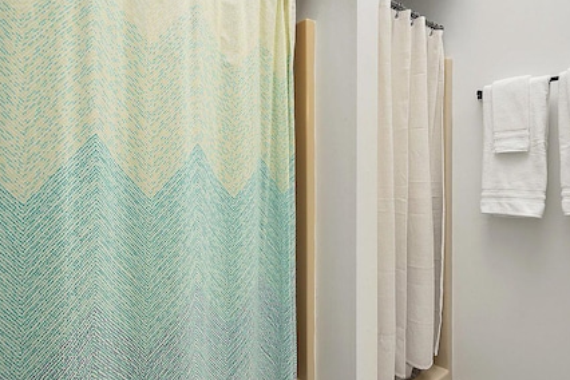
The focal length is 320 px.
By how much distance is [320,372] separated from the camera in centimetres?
111

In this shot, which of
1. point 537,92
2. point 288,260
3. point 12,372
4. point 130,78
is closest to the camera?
point 12,372

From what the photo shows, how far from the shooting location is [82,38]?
0.65m

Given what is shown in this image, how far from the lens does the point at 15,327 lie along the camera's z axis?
57cm

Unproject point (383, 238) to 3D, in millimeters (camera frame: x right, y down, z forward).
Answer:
(387, 195, 1295)

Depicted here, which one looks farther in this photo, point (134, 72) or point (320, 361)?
point (320, 361)

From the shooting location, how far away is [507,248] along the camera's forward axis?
1.51m

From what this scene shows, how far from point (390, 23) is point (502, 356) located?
156cm

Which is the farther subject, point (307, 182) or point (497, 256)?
point (497, 256)

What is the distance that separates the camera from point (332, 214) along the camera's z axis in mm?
1079

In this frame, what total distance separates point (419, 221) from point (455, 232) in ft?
1.23

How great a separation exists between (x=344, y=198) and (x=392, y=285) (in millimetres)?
492

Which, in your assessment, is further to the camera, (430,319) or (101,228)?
(430,319)

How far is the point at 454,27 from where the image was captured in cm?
168

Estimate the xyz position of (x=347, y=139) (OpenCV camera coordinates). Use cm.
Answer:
(20, -16, 103)

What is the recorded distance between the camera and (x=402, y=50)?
1401 mm

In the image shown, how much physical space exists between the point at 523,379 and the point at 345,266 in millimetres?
1109

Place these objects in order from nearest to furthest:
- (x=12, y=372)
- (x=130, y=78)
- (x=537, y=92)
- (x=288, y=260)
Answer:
(x=12, y=372) < (x=130, y=78) < (x=288, y=260) < (x=537, y=92)

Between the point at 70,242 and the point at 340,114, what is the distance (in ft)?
2.73

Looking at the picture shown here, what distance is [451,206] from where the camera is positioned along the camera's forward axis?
171 cm

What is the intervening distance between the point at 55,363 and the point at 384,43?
1424 millimetres

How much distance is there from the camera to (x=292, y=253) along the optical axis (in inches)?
40.7

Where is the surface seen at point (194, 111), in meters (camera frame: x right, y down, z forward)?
(-0.24, -0.21, 0.82)
